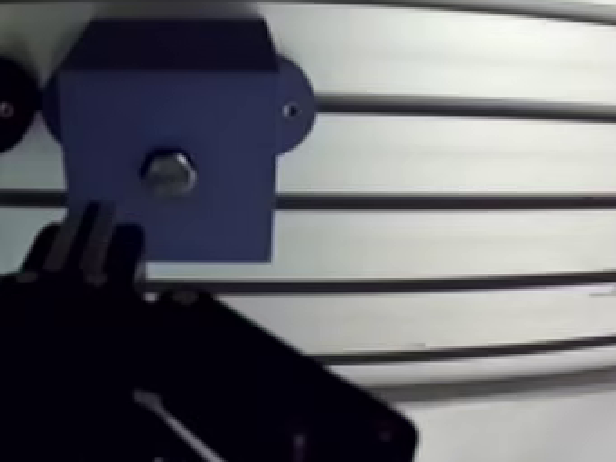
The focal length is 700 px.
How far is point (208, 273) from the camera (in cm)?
34.5
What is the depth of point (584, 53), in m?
0.293
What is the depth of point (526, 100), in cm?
30.9
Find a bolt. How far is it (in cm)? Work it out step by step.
Position in the image: (170, 175)
Edge pixels: (141, 175), (196, 175)
Size in the image = 196 − 141 = 55 px
Physical size ≈ 1.9 cm
Distance from the camera = focal length × physical size ÷ size in the image = 700 × 1.9 ÷ 55 = 24.2 cm
